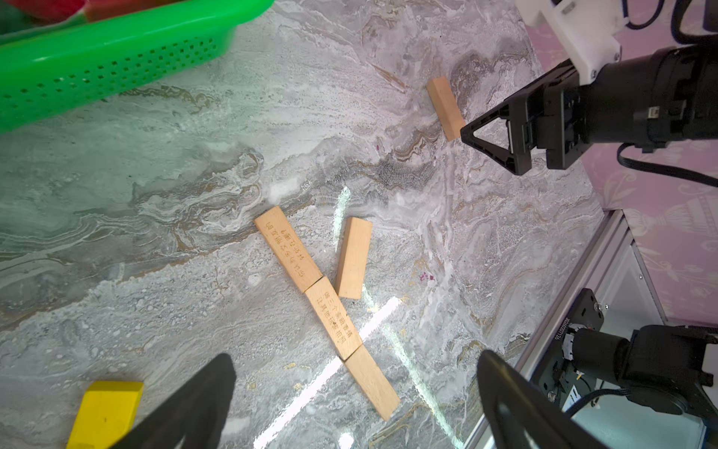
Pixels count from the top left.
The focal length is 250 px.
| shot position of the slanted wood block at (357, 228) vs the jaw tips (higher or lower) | Higher |
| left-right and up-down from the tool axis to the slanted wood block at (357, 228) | Right by 0.2 cm, then down by 3.5 cm |
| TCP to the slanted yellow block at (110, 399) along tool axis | 3.8 cm |
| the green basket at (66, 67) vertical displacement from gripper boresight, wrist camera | Up by 9.5 cm |
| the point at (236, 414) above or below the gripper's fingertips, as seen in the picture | Below |
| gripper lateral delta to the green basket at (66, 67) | Left by 13.1 cm |
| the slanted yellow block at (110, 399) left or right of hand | Left |
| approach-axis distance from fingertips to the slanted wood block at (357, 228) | 16.4 cm |
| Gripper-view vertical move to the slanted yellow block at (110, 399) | Down |
